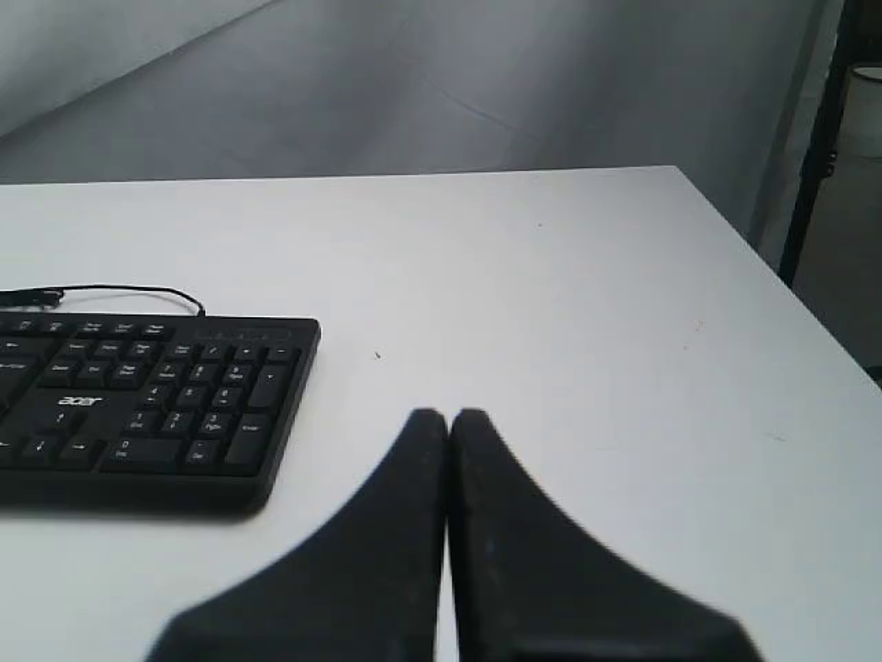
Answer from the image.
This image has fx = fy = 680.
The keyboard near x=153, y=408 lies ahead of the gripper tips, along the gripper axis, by 0.22 metres.
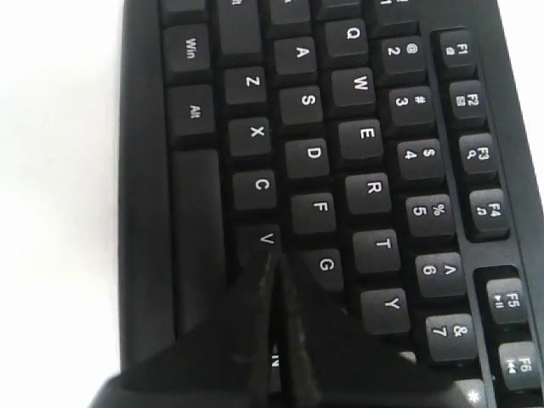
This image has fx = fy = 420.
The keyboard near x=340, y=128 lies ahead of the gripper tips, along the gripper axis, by 0.04 metres.
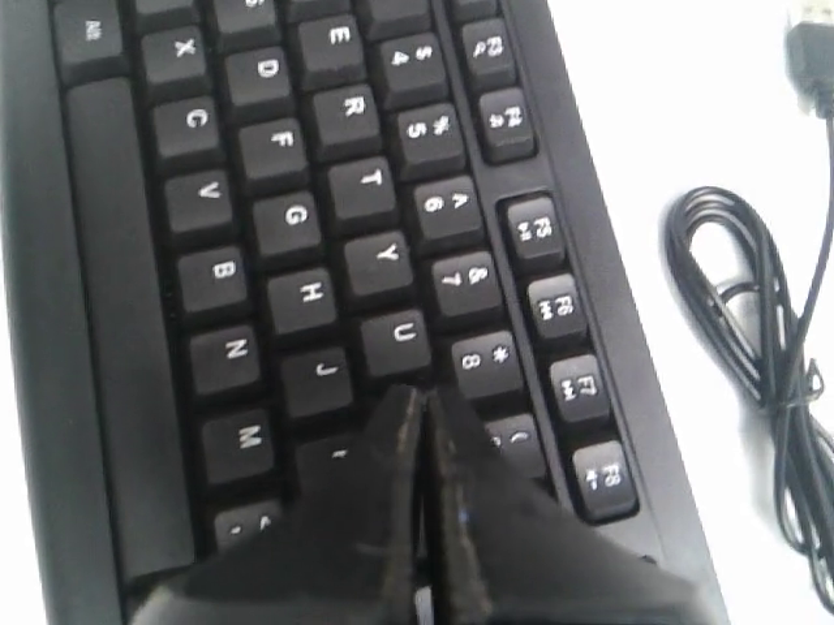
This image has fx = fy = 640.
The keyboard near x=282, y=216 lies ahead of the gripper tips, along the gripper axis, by 0.05 metres.
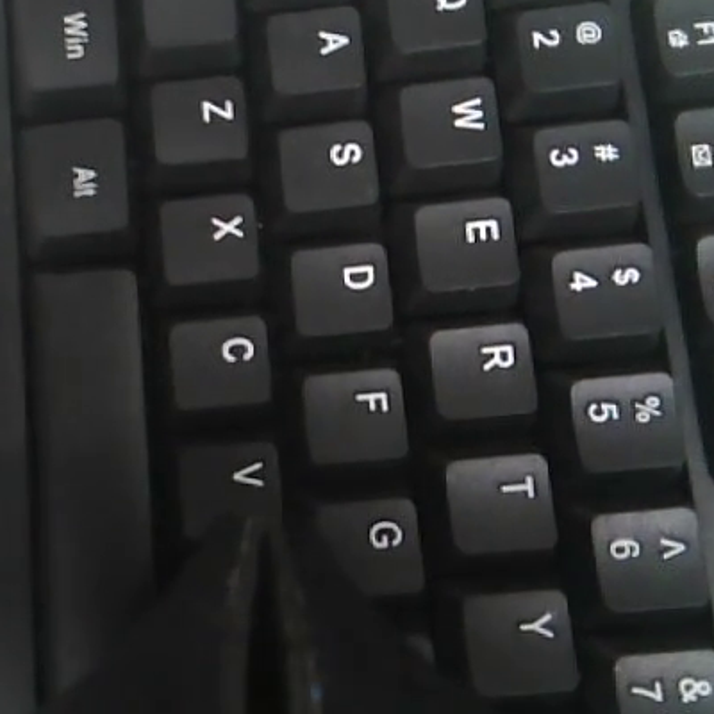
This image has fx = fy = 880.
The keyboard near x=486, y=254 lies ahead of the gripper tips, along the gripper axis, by 0.03 metres.
